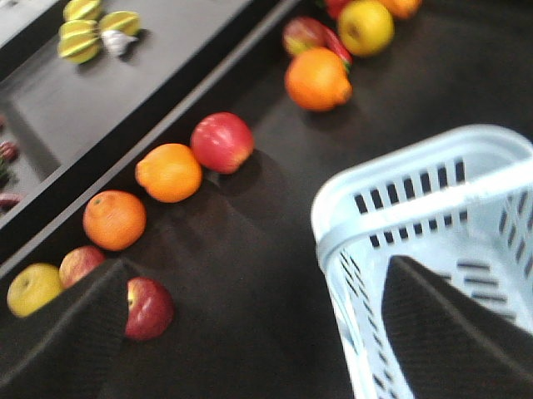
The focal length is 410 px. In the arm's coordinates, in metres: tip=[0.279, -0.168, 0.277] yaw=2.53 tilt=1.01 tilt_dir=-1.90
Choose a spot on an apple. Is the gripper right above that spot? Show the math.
Apple: pixel (151, 303)
Where the gripper would land: (376, 382)
Offset right in the image ≈ -0.267 m
Offset up in the image ≈ 0.109 m
Image right, in the arm's axes = (cos(yaw), sin(yaw)) = (cos(2.53), sin(2.53)) = (-0.819, 0.574)
Image up, in the arm's axes = (-sin(yaw), cos(yaw)) = (-0.574, -0.819)
Move = offset right · image right + offset up · image up = -0.267 · (-0.819, 0.574) + 0.109 · (-0.574, -0.819) = (0.156, -0.243) m
New position = tip + move = (0.279, -0.168) + (0.156, -0.243) = (0.435, -0.411) m
Length of the move = √(0.156² + (-0.243)²) = 0.289 m
Lined up (within 0.02 m)? 0.289 ≥ 0.02, so no
